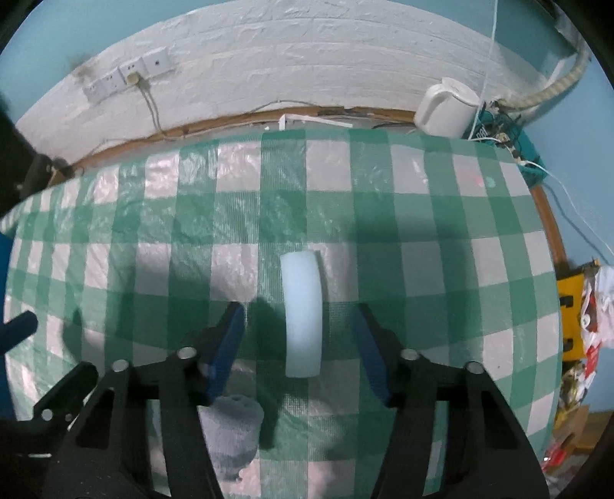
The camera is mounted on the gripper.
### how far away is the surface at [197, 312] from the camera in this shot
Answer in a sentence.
The camera sees the surface at [197, 312] at a depth of 5.2 in.

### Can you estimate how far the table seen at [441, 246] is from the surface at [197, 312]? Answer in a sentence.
In the real scene, the surface at [197, 312] and the table seen at [441, 246] are separated by 6.4 in, point to point.

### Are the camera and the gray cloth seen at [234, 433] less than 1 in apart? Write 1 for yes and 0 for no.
0

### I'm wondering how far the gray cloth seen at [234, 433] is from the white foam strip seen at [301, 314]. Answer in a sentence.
From the white foam strip seen at [301, 314] to the gray cloth seen at [234, 433] it is 2.8 in.

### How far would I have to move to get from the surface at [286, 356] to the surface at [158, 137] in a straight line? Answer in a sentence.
The surface at [286, 356] and the surface at [158, 137] sit about 33.3 in from each other.

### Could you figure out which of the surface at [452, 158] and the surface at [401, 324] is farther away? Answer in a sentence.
Of the surface at [452, 158] and the surface at [401, 324], the camera is farther from the surface at [452, 158].

